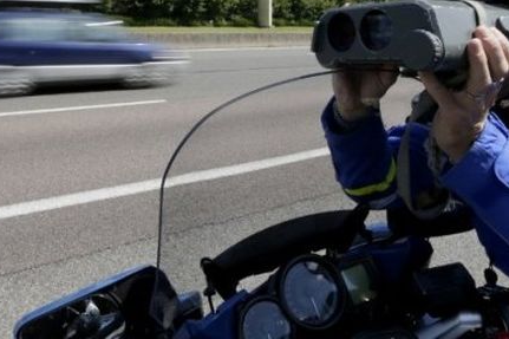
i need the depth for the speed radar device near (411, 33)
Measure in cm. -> About 122cm from the camera.
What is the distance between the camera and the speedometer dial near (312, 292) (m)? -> Its depth is about 1.40m.
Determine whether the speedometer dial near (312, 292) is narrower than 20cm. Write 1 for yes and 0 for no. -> 1
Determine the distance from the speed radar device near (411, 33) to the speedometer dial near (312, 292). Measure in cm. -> Looks like 39cm.
